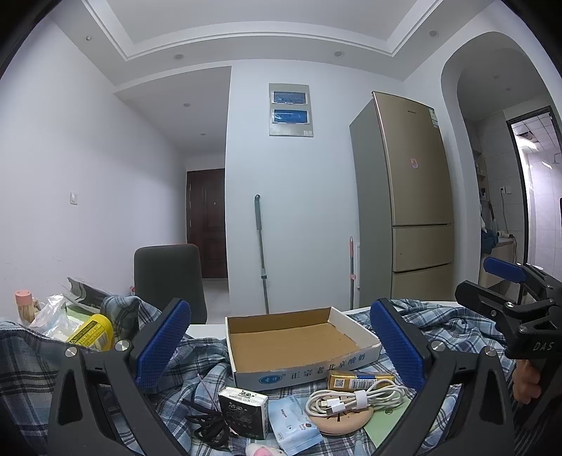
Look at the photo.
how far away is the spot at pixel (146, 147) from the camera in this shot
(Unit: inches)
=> 89.0 in
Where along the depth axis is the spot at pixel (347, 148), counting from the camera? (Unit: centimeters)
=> 150.5 cm
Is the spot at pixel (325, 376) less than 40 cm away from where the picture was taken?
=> yes
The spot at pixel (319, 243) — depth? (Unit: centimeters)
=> 150.3 cm
